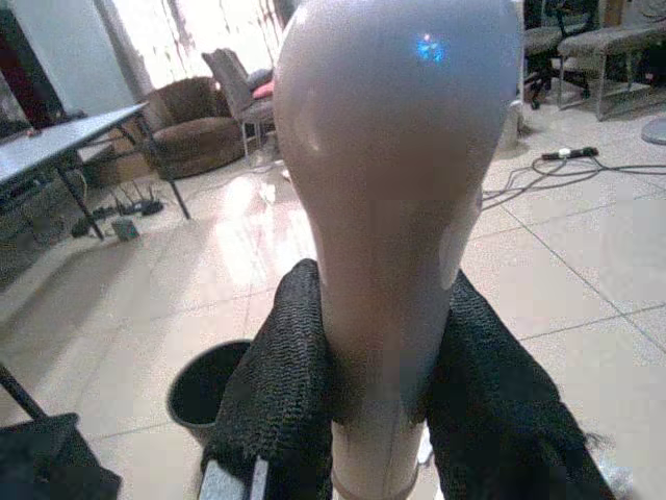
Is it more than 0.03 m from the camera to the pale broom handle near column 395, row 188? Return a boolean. True
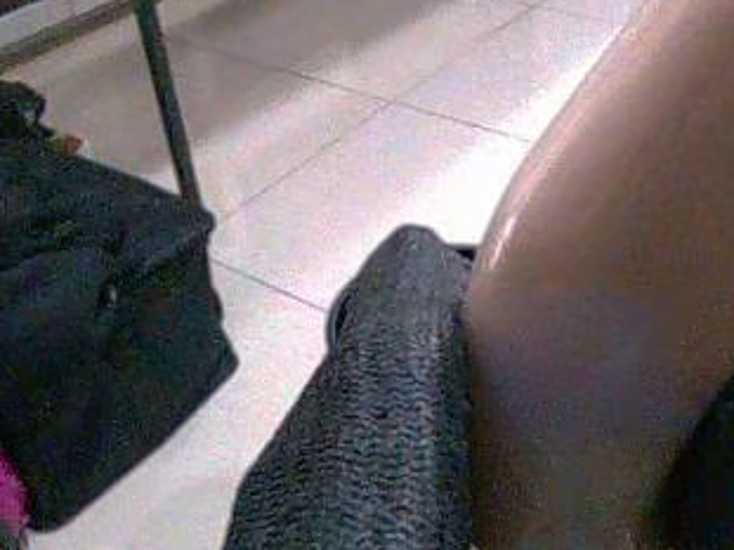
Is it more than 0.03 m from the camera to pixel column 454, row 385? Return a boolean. True
